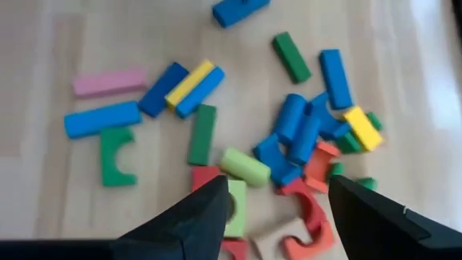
Q1. how far sideways is the pale green block from the tool tip
A1. left by 0.025 meters

Q2. How far forward must the end effector still travel before its fingertips draw even with the pale green block?
A2. 0.182 meters

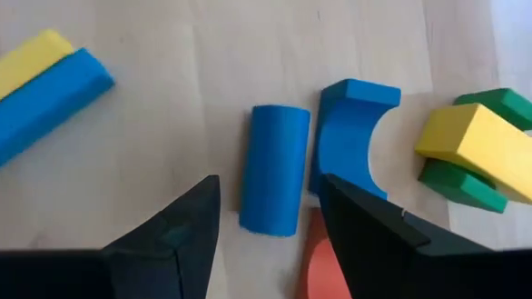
Q3. how far sideways is the blue arch at pixel column 350, row 136 from the tool tip
A3. right by 0.050 meters

Q4. How far forward must the end effector still travel before its fingertips draw even with the blue round bar at pixel column 275, row 170?
A4. 0.030 meters

